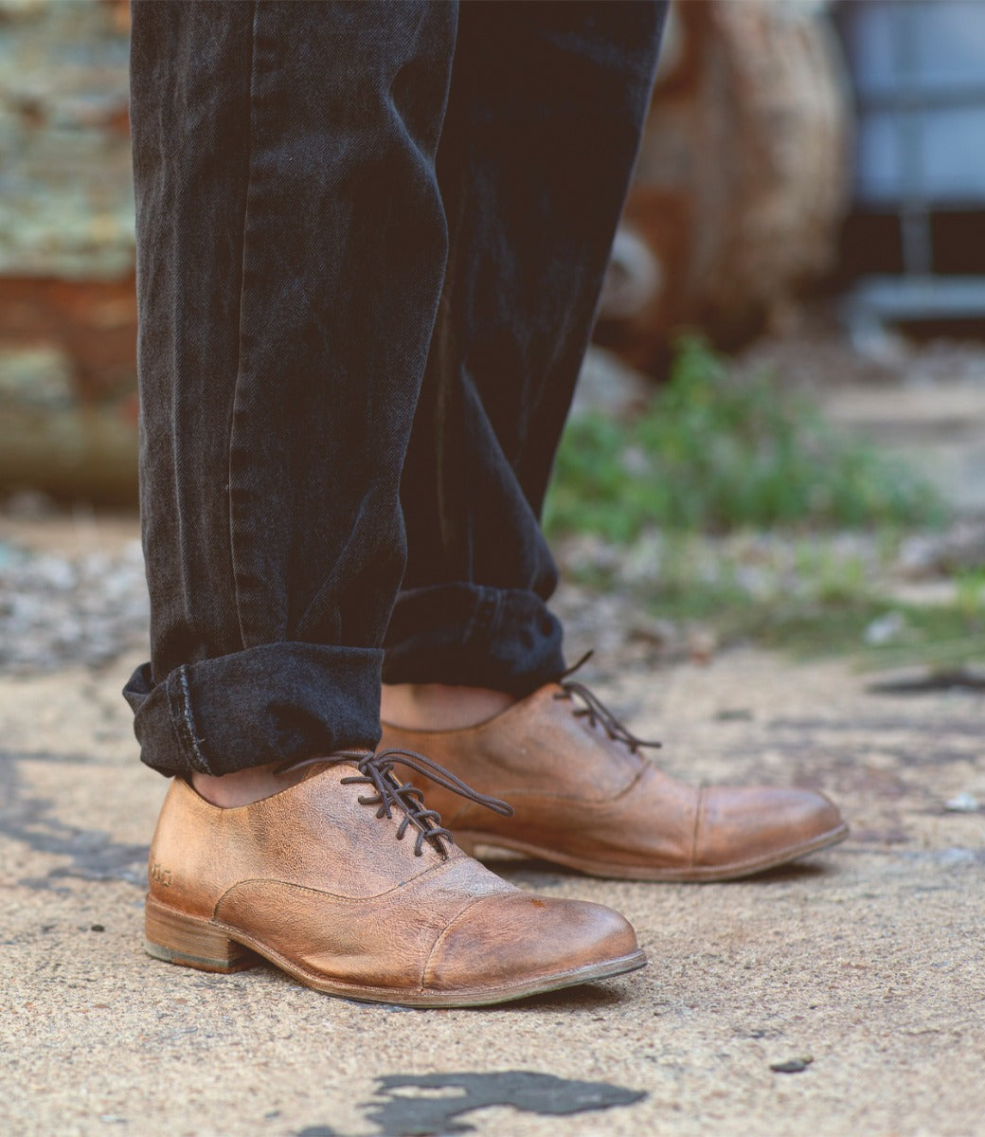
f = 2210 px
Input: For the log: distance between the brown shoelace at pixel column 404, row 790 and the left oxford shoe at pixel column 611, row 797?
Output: 0.21 metres.
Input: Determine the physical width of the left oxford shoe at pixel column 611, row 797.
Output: 0.10 metres.
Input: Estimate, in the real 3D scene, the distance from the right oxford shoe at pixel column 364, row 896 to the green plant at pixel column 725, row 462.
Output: 1.85 metres.
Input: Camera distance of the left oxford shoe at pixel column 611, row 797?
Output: 1.41 metres.
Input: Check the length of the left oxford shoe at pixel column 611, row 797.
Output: 0.30 metres.
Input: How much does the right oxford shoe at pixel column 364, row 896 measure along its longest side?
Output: 0.28 metres.
